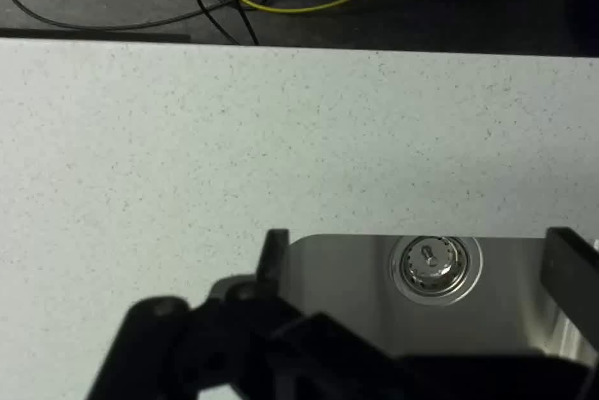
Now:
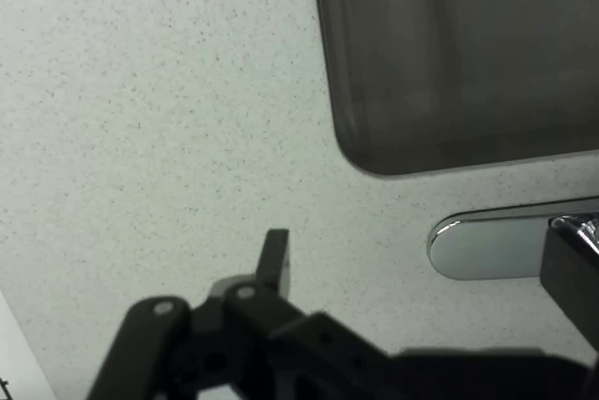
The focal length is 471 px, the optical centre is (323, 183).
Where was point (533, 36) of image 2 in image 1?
[439, 330]
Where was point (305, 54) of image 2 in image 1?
hidden
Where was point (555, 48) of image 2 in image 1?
[454, 340]
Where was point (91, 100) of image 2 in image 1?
hidden
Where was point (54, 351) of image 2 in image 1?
out of view
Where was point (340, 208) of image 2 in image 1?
out of view
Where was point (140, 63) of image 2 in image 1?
hidden
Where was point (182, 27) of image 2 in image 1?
hidden
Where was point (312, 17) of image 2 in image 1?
hidden
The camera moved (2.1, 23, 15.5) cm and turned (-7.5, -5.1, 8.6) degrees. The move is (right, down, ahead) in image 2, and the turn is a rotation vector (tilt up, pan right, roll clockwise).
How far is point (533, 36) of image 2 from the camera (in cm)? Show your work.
Same point in image 1: (439, 330)
Lens distortion: small
With the camera's turn undone = (439, 330) rotated by (7.5, 5.1, -8.6) degrees = (497, 246)
Shift in y = 246 - 36 = 210 px
Pixels from centre = 246 - 183 = 63 px
Depth = (focal length * move down - pixels from centre * move ahead) / shift = (471 * 23 - 63 * 15.5) / 210 = (10833 - 976.5) / 210 = 9856.5 / 210 = 46.9 cm
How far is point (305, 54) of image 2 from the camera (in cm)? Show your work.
Same point in image 1: hidden, so can't triangulate
Depth ~ 32.3 cm
